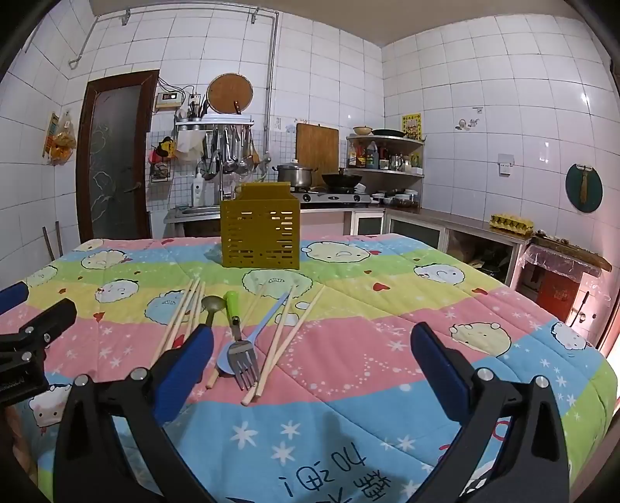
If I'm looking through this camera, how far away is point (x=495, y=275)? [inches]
45 in
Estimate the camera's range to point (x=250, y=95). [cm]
155 cm
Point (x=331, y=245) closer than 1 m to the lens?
yes
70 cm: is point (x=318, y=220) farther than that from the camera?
yes
